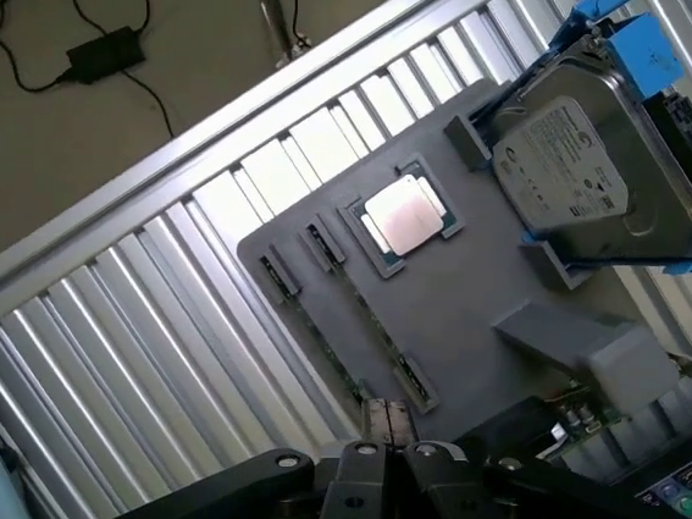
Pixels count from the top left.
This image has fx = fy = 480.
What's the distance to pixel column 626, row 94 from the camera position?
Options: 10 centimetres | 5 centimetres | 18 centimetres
18 centimetres

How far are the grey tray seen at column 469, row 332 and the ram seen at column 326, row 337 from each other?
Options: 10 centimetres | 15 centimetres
10 centimetres

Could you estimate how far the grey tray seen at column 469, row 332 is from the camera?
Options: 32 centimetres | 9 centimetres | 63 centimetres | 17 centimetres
32 centimetres

